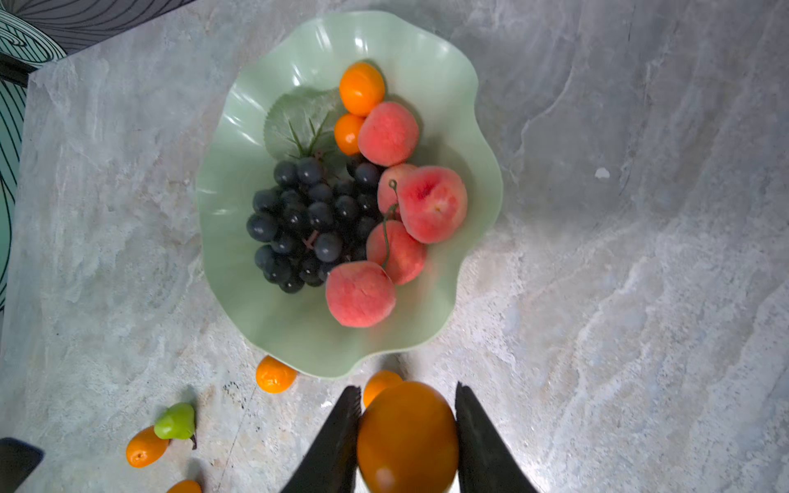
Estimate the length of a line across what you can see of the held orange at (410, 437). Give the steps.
Physical size ~ 2.8 cm
Edges: (358, 437), (457, 437)
Size in pixels = 457 - 358 = 99 px
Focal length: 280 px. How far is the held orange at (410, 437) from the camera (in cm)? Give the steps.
Distance from the camera = focal length * physical size / size in pixels = 280 * 2.8 / 99 = 7.9 cm
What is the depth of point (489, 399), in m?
0.200
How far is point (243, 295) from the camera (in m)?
0.209
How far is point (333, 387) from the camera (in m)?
0.240
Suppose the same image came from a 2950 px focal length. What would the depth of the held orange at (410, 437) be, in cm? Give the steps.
Distance from the camera = focal length * physical size / size in pixels = 2950 * 2.8 / 99 = 83.4 cm
